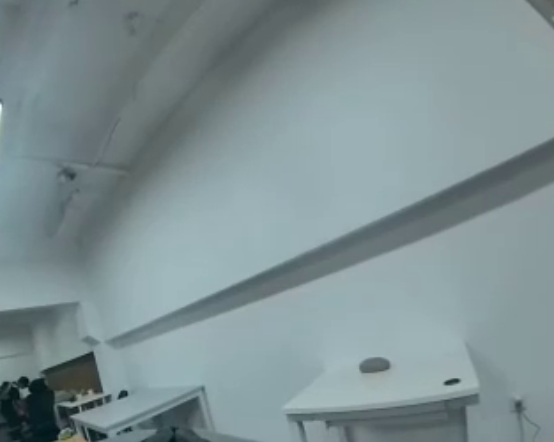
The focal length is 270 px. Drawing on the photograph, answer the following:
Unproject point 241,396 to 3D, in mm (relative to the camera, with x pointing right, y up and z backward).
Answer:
(-211, -1446, -1921)

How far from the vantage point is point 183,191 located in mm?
2250

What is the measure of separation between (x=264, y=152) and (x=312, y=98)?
1.499ft

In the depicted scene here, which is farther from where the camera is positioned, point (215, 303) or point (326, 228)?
point (215, 303)

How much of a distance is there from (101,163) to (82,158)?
0.313m

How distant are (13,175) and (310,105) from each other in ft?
9.543

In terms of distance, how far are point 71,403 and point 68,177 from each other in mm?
2992

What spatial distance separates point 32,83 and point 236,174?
1820 mm

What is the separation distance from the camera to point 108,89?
2.053 metres

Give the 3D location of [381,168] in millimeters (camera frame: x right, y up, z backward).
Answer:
(553, 284, -1526)

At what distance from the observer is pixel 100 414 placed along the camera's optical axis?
152.7 cm

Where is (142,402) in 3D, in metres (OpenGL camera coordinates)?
(-1.134, -1.618, -1.808)

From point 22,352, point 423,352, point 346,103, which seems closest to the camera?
point 423,352

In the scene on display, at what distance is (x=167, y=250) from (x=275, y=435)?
1.874 metres

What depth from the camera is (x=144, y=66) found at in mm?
2067

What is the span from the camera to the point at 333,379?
1390mm

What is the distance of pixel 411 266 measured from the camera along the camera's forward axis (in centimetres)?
154.0

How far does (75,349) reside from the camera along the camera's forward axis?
3781 millimetres

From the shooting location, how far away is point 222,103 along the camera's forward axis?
2130 mm

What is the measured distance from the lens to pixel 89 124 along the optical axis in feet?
7.273

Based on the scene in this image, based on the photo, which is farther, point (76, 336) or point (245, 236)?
point (76, 336)

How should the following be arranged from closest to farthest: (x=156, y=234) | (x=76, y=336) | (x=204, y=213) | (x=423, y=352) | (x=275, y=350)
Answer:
(x=423, y=352) → (x=275, y=350) → (x=204, y=213) → (x=156, y=234) → (x=76, y=336)
